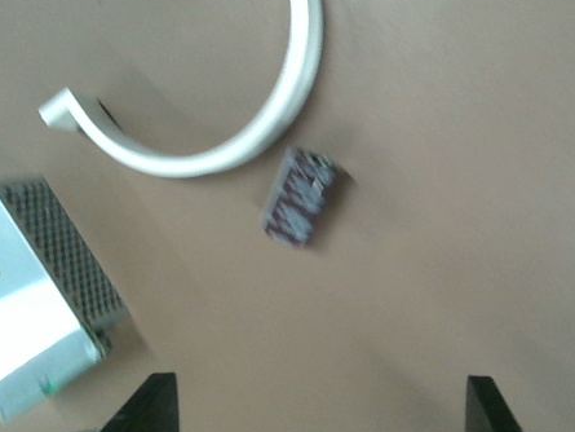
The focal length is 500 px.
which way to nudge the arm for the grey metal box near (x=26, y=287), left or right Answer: left
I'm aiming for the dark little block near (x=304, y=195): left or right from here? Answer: left
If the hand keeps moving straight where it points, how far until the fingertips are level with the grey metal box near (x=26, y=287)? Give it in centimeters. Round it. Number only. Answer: 13
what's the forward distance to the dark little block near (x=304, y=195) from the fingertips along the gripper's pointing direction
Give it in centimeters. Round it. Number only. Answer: 10
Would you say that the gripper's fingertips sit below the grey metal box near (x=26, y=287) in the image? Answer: yes
